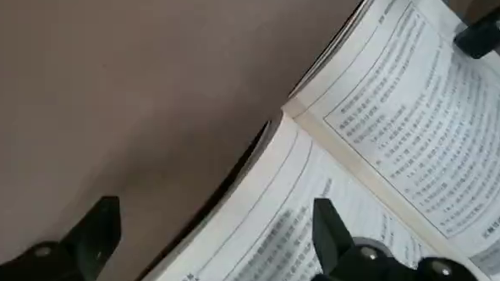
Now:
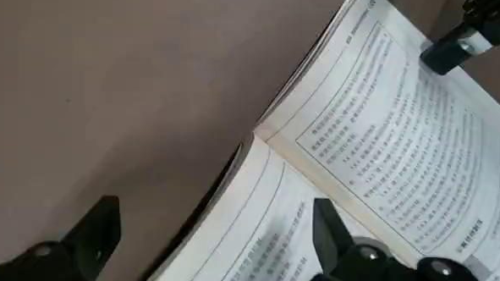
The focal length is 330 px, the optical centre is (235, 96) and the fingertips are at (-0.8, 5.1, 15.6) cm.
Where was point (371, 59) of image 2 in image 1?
[404, 40]
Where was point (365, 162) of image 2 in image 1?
[393, 142]
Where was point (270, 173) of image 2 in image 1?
[298, 149]
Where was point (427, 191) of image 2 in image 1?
[456, 175]
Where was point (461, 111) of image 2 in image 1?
[495, 96]
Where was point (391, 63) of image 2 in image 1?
[423, 44]
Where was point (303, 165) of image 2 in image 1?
[330, 144]
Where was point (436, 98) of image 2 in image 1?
[469, 82]
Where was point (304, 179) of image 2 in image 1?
[331, 158]
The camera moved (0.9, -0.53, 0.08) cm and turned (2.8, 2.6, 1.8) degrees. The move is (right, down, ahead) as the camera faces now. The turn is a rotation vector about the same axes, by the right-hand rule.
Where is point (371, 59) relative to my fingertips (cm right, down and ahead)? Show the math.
In image 1: (404, 40)
Lens distortion: small
With the camera's turn undone = (404, 40) rotated by (-2.8, -2.6, -1.8) degrees = (383, 53)
Disparity in x = 383 - 371 = 12 px
Pixels from centre = 383 - 235 = 148 px
Depth = (focal length * move right - pixels from centre * move ahead) / disparity = (330 * 0.9 - 148 * 0.08) / 12 = (297 - 11.84) / 12 = 285.16 / 12 = 23.8 cm
Right of the camera = (x - centre x) * depth / focal length = (371 - 235) * 23.8 / 330 = 9.8 cm
Down from the camera = (y - centre y) * depth / focal length = (59 - 96) * 23.8 / 330 = -2.7 cm
From the fingertips = (right, down, depth) - fingertips = (9.8, -2.7, 23.8) - (-0.8, 5.1, 15.6) = (10.6, -7.8, 8.2) cm
Would closing now pinch that exact spot? no
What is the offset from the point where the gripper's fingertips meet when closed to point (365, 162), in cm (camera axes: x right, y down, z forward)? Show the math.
In image 1: (393, 142)
Lens distortion: small
With the camera's turn undone = (393, 142) rotated by (-2.8, -2.6, -1.8) degrees = (378, 153)
Disparity in x = 378 - 365 = 13 px
Pixels from centre = 378 - 235 = 143 px
Depth = (focal length * move right - pixels from centre * move ahead) / disparity = (330 * 0.9 - 143 * 0.08) / 13 = (297 - 11.44) / 13 = 285.56 / 13 = 22.0 cm
Right of the camera = (x - centre x) * depth / focal length = (365 - 235) * 22.0 / 330 = 8.7 cm
Down from the camera = (y - centre y) * depth / focal length = (162 - 96) * 22.0 / 330 = 4.4 cm
From the fingertips = (right, down, depth) - fingertips = (8.7, 4.4, 22.0) - (-0.8, 5.1, 15.6) = (9.5, -0.7, 6.4) cm
Would closing now pinch that exact spot? no
